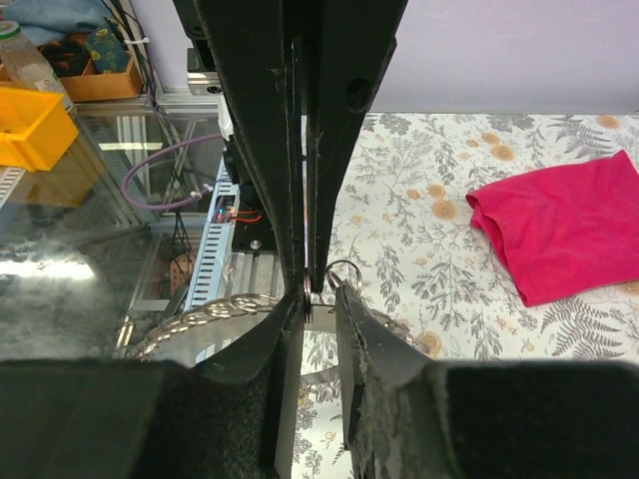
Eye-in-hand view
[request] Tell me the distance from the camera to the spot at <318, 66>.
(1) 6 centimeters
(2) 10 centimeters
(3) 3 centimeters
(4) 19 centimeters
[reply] (2) 10 centimeters
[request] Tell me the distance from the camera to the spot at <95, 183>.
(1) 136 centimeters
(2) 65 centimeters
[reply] (2) 65 centimeters
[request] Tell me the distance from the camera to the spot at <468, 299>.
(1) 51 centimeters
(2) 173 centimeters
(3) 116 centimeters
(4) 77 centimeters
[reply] (1) 51 centimeters
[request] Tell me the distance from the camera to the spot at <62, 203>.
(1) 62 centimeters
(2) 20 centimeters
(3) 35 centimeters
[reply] (1) 62 centimeters
